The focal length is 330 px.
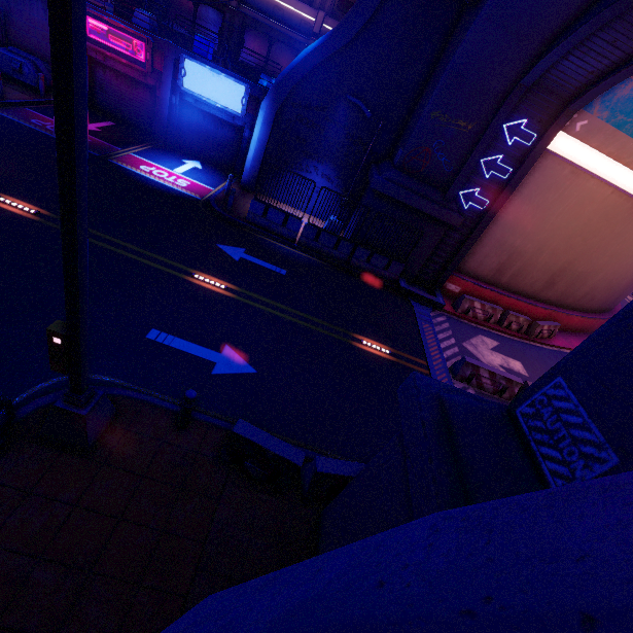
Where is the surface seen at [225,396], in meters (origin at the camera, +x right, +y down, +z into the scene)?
(-2.18, 1.93, 7.93)

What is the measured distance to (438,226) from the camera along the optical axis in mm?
15311

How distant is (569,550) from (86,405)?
21.8ft

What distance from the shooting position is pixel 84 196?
3.55 m

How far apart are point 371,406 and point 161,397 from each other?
18.3ft

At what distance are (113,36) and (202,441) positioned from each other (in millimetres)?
20691

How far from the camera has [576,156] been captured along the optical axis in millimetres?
14498

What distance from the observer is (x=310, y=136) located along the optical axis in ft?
54.8

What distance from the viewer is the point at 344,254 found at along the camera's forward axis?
15.6m

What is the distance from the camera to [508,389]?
12435mm

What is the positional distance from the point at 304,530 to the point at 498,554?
650 cm

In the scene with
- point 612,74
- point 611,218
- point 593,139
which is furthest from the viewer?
point 611,218

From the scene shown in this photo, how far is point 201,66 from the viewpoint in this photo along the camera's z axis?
54.2 ft

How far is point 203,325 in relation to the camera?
369 inches

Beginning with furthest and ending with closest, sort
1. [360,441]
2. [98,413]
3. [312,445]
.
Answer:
[360,441]
[312,445]
[98,413]

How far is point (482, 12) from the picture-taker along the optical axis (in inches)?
423

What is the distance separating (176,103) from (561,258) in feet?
74.0

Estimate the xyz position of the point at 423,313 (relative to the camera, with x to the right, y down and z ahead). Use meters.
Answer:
(4.96, -0.15, 15.33)

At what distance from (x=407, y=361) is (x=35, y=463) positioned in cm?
1032

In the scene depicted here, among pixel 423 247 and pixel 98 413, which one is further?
pixel 423 247

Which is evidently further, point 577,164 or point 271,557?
point 577,164

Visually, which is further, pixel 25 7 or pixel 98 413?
pixel 25 7

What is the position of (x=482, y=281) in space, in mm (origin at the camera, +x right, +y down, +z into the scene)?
(8995, -1911, 17967)
